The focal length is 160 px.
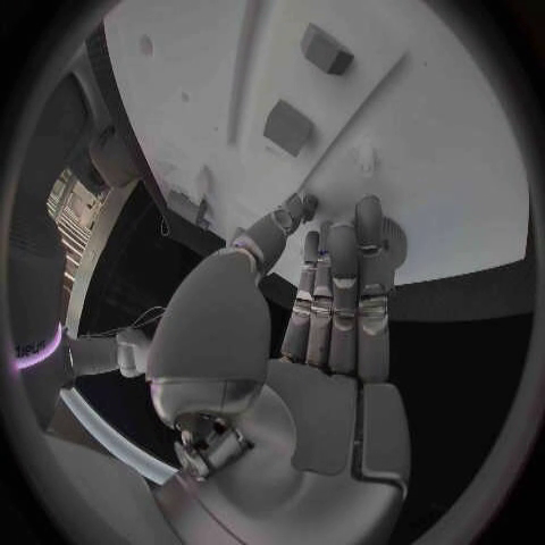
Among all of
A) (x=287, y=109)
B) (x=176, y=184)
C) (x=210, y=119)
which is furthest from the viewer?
(x=176, y=184)

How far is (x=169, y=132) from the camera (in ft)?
0.36

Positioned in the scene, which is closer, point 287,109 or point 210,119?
point 287,109

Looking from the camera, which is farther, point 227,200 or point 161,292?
point 161,292

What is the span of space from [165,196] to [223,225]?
6.03 inches

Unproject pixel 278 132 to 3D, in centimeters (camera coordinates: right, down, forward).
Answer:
(0.2, -5.8, 6.6)

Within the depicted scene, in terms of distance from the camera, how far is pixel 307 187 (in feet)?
0.39

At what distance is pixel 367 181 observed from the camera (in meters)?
0.09

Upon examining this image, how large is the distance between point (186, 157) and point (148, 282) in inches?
40.77

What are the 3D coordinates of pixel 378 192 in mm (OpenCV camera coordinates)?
(74, -46, 89)

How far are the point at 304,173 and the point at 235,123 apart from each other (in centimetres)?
6.1

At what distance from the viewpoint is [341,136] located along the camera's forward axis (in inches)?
2.89

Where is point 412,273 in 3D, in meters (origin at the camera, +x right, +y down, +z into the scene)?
(0.155, 0.000, 0.130)

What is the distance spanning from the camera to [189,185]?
0.17 metres

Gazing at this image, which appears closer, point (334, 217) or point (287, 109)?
point (287, 109)

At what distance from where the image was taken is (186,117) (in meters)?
0.09

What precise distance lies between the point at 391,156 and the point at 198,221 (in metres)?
0.24

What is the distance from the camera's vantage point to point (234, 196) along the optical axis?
0.572ft

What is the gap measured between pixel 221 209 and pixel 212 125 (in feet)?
0.40

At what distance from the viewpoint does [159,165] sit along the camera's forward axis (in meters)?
0.14

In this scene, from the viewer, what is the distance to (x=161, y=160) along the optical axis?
13.2 cm

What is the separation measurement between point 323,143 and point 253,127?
0.159 ft

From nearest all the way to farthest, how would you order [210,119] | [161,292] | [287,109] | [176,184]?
[287,109] → [210,119] → [176,184] → [161,292]
